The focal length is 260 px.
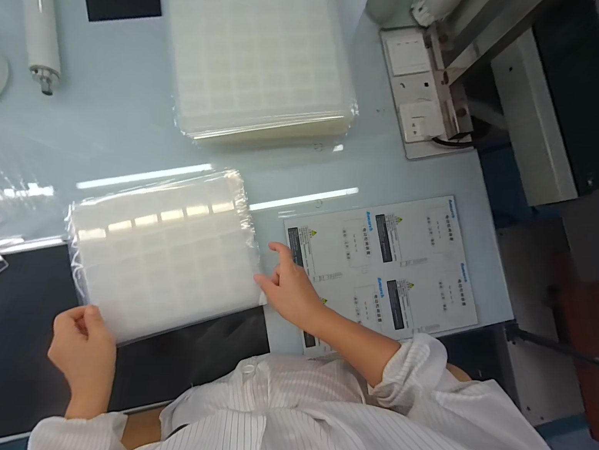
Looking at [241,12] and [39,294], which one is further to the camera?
[39,294]

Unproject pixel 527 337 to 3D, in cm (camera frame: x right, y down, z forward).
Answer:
(70.8, 34.9, 80.9)

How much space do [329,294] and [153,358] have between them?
1.221 ft

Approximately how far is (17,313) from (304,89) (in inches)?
26.68

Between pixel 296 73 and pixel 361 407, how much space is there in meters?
0.469

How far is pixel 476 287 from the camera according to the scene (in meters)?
0.543

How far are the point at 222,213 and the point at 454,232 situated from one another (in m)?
0.474

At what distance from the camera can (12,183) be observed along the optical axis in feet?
1.543

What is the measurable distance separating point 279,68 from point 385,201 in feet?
1.131

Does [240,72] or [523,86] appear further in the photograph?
[523,86]

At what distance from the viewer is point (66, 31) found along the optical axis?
50.3 centimetres

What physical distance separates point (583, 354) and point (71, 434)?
3.445ft

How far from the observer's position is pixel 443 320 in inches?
21.08

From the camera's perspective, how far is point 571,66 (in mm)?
976

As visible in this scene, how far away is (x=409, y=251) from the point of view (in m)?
0.540

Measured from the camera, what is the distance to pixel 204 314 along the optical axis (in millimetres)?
422

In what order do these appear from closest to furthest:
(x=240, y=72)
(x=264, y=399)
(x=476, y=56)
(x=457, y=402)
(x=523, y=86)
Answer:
(x=457, y=402) → (x=264, y=399) → (x=240, y=72) → (x=476, y=56) → (x=523, y=86)

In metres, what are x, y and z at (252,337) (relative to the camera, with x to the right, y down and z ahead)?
(-0.111, 0.264, 0.614)

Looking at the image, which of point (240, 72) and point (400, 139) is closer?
point (240, 72)

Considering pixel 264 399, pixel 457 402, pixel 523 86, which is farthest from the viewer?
pixel 523 86

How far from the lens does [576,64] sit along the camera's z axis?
3.166 feet

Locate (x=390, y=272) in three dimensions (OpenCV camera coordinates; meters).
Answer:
(0.187, 0.096, 0.533)

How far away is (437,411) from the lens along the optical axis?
27.1 cm
